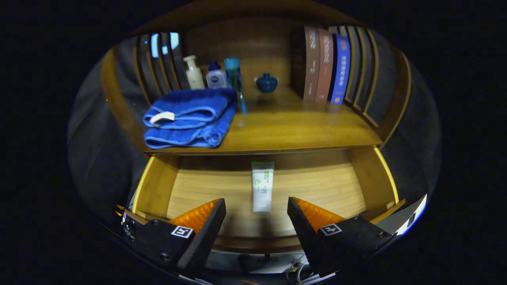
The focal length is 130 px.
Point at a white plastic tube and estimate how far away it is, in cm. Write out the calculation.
Position in the image: (262, 187)
Endpoints: (252, 188), (272, 188)
Size in pixels = 272 − 252 = 20 px
Actual size ≈ 4.1 cm
Depth = focal length × actual size / size in pixels = 130 × 4.1 / 20 = 26.6 cm
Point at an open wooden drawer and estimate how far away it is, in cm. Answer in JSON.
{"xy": [317, 186], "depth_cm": 25.3}
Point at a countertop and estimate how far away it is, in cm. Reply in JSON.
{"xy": [301, 126], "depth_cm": 23.3}
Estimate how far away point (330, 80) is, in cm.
25.5
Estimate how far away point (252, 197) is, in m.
0.252
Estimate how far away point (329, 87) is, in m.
0.278
